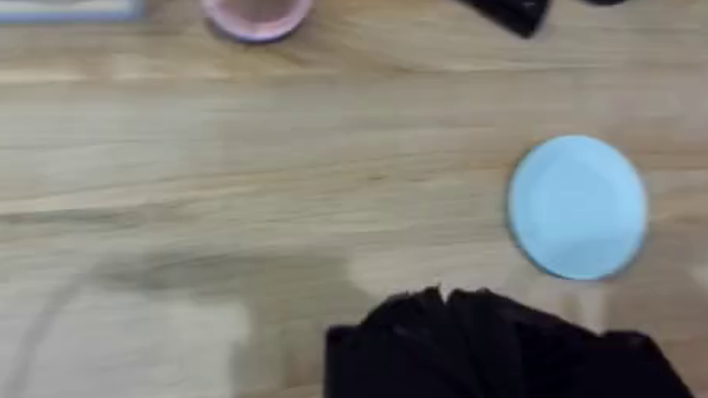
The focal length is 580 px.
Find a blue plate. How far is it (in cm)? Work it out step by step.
Position in the image: (577, 192)
Edges: (577, 136), (577, 278)
Span in pixels = 278 − 136 = 142 px
Actual span ≈ 11.3 cm
Depth = focal length × actual span / span in pixels = 580 × 11.3 / 142 = 46.2 cm
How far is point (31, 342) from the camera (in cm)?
38.8
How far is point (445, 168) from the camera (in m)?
0.450
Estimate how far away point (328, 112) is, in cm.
44.1
